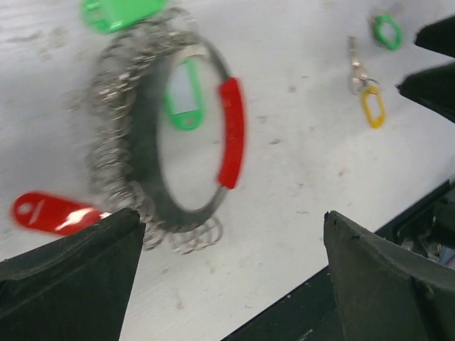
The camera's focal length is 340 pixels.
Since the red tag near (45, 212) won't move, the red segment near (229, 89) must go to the left in the image to meet it.
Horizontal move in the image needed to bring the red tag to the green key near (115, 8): right.
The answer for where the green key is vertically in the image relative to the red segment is up.
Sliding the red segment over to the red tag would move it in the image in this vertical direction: down.
